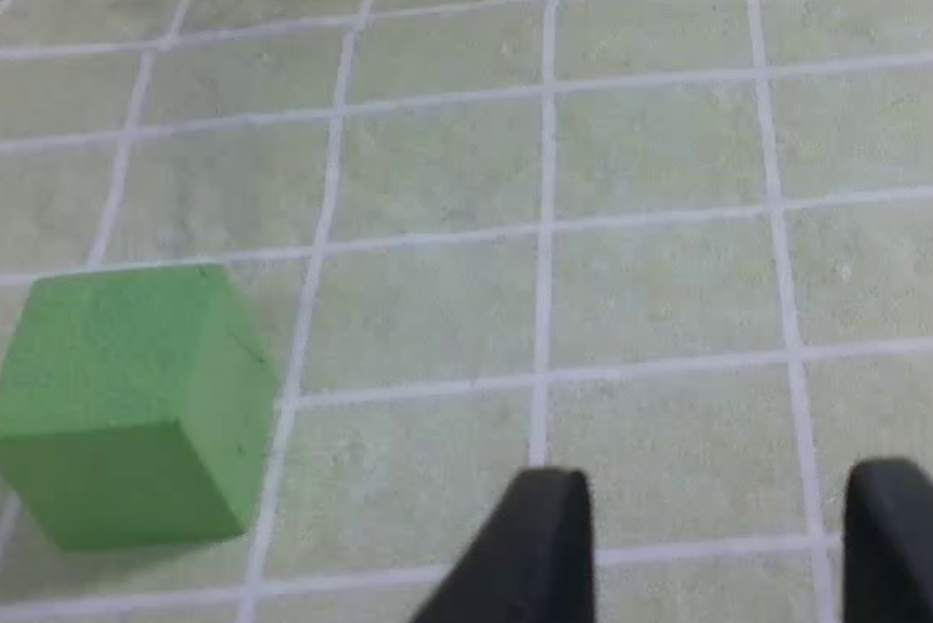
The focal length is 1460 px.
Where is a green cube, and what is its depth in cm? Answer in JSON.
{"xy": [124, 429], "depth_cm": 23.6}
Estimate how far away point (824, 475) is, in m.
0.256
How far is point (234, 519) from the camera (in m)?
0.256
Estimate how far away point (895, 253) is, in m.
0.290
